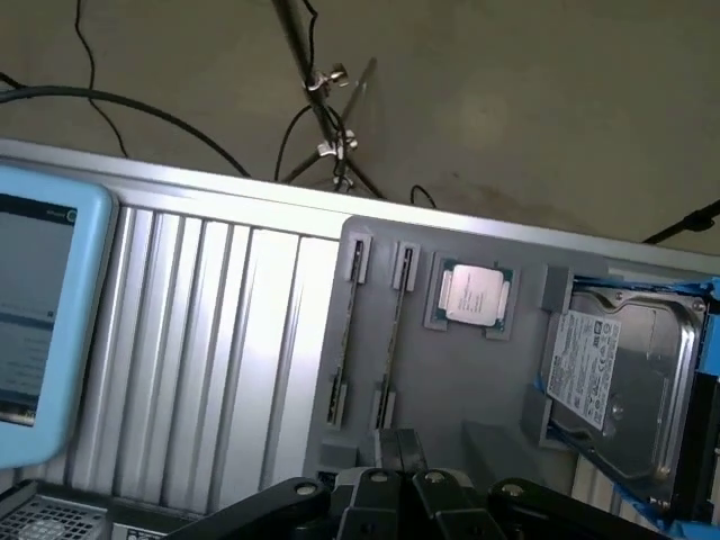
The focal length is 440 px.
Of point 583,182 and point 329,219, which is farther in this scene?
point 583,182

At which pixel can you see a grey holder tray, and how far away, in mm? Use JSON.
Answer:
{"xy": [473, 381], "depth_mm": 343}

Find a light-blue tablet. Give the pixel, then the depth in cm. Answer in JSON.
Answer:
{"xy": [35, 326], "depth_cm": 32.2}

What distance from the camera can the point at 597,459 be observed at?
0.247 m

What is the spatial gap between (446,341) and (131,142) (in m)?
1.187

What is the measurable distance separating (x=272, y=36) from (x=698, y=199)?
4.118ft

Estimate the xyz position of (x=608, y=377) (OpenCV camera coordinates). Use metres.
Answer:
(0.140, 0.058, 0.247)

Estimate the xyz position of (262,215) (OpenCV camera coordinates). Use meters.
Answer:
(-0.076, -0.047, 0.351)

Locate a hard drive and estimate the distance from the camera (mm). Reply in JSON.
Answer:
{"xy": [613, 381], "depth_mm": 241}

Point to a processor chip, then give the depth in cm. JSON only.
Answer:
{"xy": [474, 294], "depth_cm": 32.8}

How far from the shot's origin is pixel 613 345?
0.807 ft

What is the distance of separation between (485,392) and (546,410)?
0.050m

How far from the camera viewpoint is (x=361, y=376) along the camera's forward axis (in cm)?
34.4

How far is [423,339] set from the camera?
1.124 feet

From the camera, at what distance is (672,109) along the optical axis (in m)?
1.213

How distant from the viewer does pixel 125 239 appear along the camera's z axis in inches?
13.87

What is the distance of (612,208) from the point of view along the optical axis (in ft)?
3.973

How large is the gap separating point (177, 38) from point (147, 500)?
1.237 m

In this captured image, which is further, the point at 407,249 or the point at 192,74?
the point at 192,74

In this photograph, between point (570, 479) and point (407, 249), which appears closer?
point (407, 249)

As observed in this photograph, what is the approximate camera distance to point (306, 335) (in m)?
0.352
